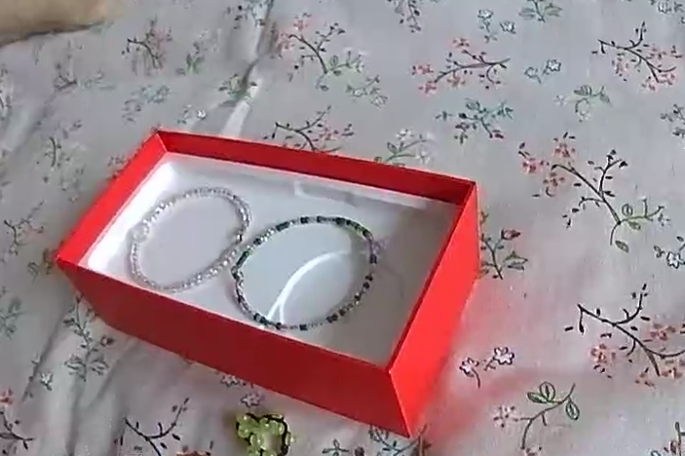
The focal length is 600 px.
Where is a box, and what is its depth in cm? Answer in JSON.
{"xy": [370, 366], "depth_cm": 19.9}
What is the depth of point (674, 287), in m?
0.264
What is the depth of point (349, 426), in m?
0.248
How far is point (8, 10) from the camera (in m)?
0.517
